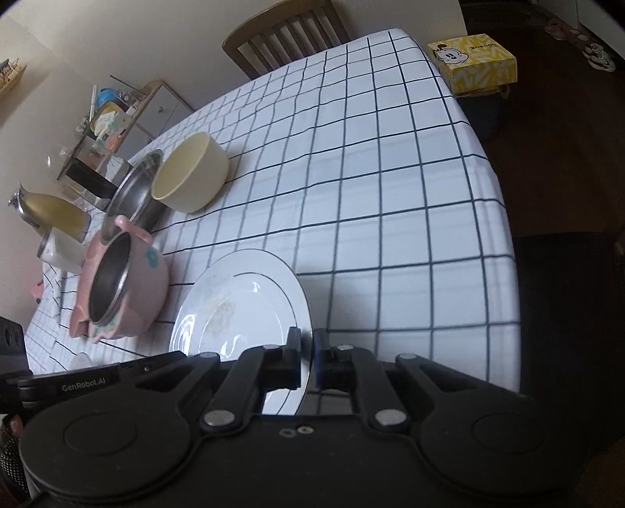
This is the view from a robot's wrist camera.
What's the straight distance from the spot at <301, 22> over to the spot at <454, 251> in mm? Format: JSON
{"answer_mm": 1095}
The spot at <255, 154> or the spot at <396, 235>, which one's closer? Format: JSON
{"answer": "spot at <396, 235>"}
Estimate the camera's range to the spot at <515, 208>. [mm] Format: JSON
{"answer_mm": 846}
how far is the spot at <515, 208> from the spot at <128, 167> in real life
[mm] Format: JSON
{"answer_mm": 1223}
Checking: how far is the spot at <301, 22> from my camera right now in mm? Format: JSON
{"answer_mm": 800}
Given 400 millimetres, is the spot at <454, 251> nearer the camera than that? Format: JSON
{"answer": true}
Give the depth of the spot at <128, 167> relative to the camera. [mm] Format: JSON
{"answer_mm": 583}
